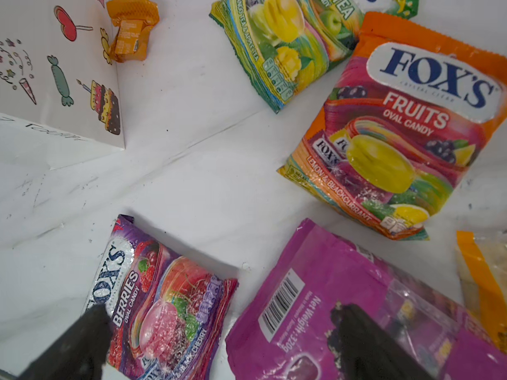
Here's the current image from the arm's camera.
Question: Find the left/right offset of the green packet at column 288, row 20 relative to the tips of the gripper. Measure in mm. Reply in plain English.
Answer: The sideways correction needed to align the end effector with the green packet at column 288, row 20 is 61 mm right.

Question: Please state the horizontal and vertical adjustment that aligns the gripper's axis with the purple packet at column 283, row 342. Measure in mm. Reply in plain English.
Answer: The alignment correction needed for the purple packet at column 283, row 342 in gripper coordinates is 41 mm right and 105 mm down.

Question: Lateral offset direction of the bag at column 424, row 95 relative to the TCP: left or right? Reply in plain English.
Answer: Horizontally, the bag at column 424, row 95 is offset from the gripper to the right.

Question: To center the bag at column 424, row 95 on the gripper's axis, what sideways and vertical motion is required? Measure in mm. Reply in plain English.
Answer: Aligning the claw with the bag at column 424, row 95 in the gripper's own frame takes 154 mm right and 36 mm up.

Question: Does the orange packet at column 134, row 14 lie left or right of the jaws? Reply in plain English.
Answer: The orange packet at column 134, row 14 is positioned to the gripper's left.

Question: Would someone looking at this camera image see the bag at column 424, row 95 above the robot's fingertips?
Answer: Yep.

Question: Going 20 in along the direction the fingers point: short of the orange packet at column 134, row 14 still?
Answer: nope

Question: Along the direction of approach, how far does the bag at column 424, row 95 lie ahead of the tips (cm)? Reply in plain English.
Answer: Ignoring sideways offset, the bag at column 424, row 95 is ahead of the fingertips along the gripper's pointing direction by 15.3 cm.

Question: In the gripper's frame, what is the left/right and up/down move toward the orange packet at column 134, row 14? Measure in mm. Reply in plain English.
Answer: The alignment correction needed for the orange packet at column 134, row 14 in the gripper's frame is 109 mm left and 88 mm up.

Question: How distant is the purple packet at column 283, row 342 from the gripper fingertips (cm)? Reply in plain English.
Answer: The straight-line distance between the gripper tips and the purple packet at column 283, row 342 is 12.8 cm.

